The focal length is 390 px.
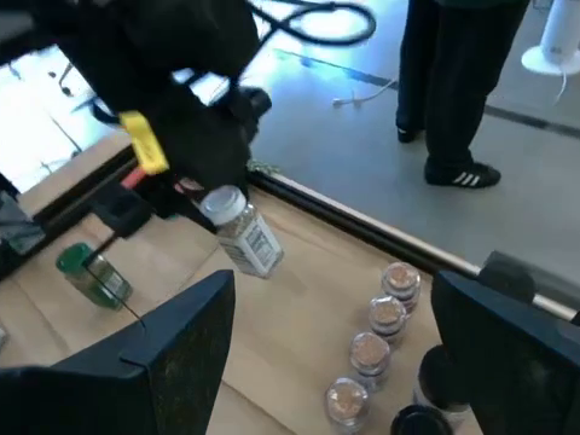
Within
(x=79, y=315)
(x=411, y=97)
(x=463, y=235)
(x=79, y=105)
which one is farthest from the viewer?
(x=79, y=105)

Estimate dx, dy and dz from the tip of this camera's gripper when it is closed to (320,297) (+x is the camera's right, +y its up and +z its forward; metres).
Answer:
(0.024, -0.076, 0.353)

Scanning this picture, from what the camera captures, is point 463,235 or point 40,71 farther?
point 40,71

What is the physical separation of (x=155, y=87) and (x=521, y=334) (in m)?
0.283

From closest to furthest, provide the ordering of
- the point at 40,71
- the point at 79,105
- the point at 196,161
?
the point at 196,161
the point at 79,105
the point at 40,71

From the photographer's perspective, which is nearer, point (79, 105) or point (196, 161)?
point (196, 161)

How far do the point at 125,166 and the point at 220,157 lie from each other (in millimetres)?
539

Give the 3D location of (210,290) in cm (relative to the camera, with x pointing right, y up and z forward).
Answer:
(-1.8, -1.7, 9.0)

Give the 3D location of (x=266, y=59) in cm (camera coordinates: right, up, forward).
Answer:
(-16.0, 107.8, 267.5)

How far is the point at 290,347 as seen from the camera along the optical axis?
430 mm

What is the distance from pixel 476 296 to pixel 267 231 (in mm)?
350

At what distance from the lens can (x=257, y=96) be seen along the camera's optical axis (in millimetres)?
348

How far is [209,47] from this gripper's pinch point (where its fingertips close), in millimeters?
190

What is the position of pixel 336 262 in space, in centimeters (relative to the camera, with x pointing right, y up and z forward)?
(5.9, -5.7, 48.9)

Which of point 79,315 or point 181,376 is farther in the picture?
point 79,315

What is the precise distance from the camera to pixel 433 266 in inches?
19.63

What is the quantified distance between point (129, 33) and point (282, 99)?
7.025 feet

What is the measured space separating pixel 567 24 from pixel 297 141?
4.717 feet

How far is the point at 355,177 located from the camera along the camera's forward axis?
177.6 cm

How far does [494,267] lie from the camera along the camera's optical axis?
1.083ft

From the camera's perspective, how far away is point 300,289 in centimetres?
47.5

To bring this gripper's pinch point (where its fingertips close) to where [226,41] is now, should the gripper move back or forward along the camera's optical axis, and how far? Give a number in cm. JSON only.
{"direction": "forward", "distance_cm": 13.4}

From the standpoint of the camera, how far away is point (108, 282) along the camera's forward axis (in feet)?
1.726

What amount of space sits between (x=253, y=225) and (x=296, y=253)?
0.122 meters

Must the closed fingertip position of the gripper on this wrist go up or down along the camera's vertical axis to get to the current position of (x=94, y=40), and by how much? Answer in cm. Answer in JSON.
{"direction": "up", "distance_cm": 13.4}

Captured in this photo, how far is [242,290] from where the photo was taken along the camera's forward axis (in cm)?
48.8

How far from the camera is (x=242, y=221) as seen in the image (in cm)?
39.2
